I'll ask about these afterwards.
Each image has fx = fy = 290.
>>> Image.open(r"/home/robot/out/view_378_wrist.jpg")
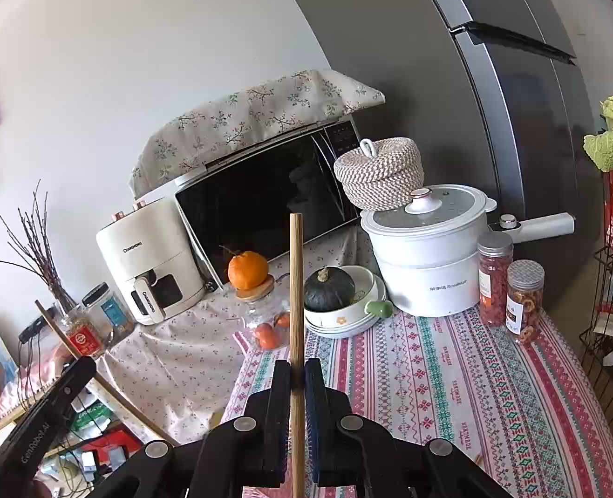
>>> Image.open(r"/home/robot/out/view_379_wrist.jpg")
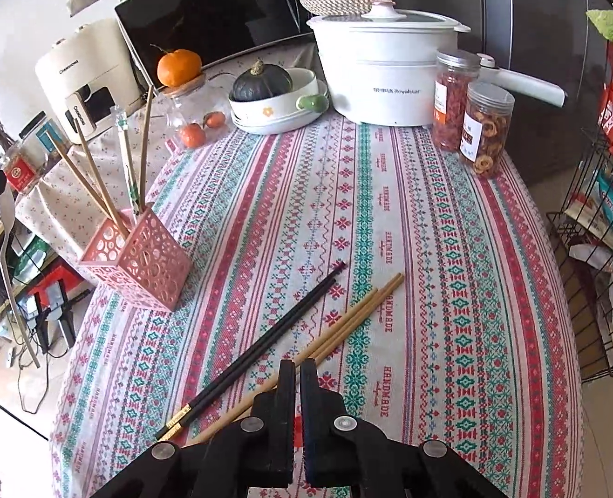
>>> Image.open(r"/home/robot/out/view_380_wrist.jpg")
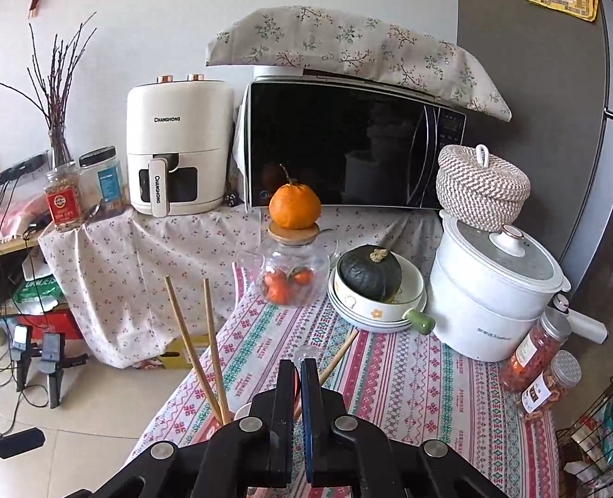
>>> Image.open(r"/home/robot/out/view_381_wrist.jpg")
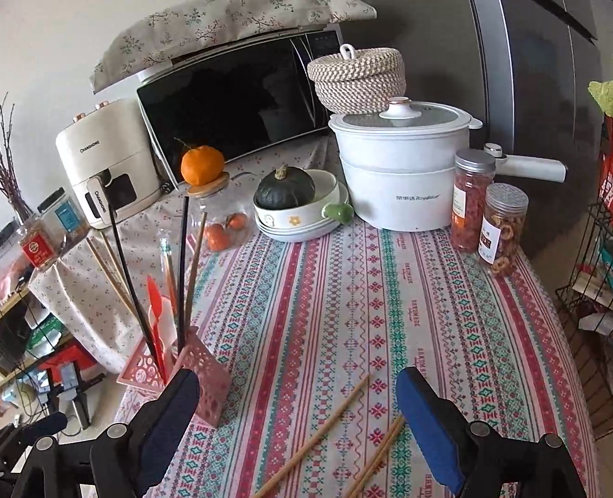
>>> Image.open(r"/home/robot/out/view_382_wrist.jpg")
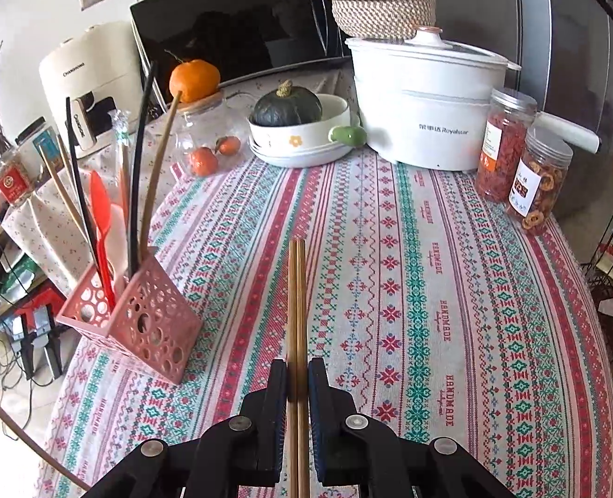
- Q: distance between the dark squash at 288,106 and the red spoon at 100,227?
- ~30.1 cm
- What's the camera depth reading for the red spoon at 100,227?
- ~15.0 cm
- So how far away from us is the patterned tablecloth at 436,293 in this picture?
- ~24.0 cm
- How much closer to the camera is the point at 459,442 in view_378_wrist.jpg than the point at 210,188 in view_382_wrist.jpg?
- 16.8 cm
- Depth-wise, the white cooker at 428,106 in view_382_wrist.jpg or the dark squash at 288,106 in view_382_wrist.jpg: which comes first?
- the white cooker
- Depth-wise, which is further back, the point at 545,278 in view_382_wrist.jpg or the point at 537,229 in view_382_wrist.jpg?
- the point at 537,229 in view_382_wrist.jpg
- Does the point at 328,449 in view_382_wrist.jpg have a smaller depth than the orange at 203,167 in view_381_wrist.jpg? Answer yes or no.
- yes
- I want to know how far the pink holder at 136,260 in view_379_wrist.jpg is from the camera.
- ~23.4 cm
